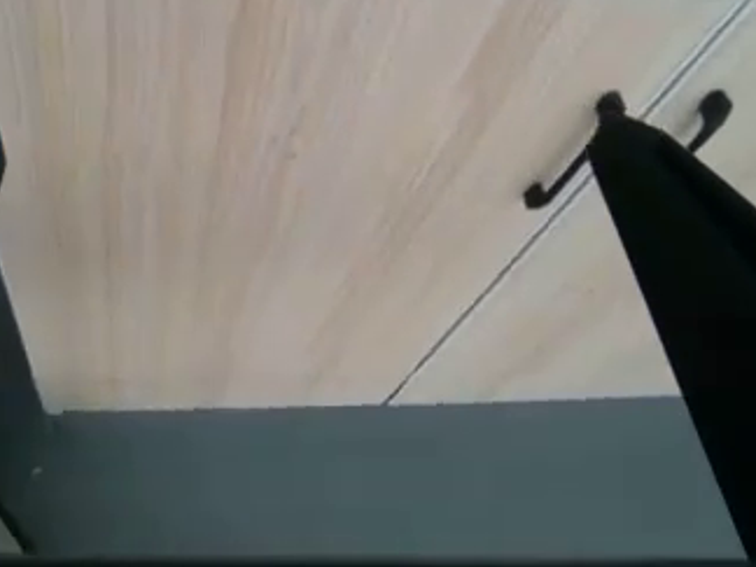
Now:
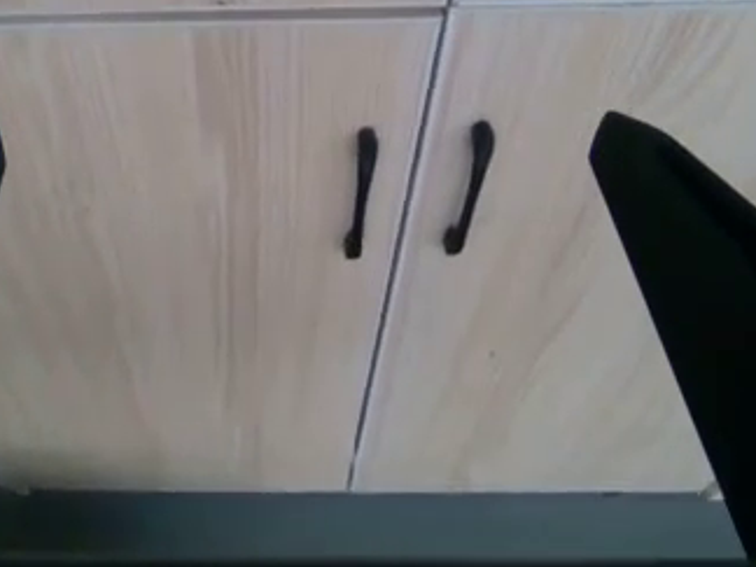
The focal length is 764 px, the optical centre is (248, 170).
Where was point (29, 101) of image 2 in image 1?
[299, 48]
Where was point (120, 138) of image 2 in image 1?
[369, 84]
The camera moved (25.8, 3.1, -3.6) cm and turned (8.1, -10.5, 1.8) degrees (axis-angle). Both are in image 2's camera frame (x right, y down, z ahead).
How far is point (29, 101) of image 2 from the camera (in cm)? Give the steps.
Same point in image 1: (299, 48)
Lens distortion: small
With the camera's turn undone = (299, 48) rotated by (-8.1, 10.5, -1.8) degrees = (439, 152)
Parallax in x = 439 − 29 = 410 px
Pixels from centre = 439 − 248 = 191 px
Depth = (focal length × move right − pixels from centre × move ahead) ÷ parallax = (764 × 25.8 − 191 × (-3.6)) ÷ 410 = (19711.2 − (-687.6)) ÷ 410 = 20398.8 ÷ 410 = 49.8 cm
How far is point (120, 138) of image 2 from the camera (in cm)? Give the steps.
Same point in image 1: (369, 84)
Lens distortion: small
With the camera's turn undone = (369, 84) rotated by (-8.1, 10.5, -1.8) degrees = (516, 185)
Parallax in x = 516 − 120 = 396 px
Pixels from centre = 516 − 248 = 268 px
Depth = (focal length × move right − pixels from centre × move ahead) ÷ parallax = (764 × 25.8 − 268 × (-3.6)) ÷ 396 = (19711.2 − (-964.8)) ÷ 396 = 20676 ÷ 396 = 52.2 cm
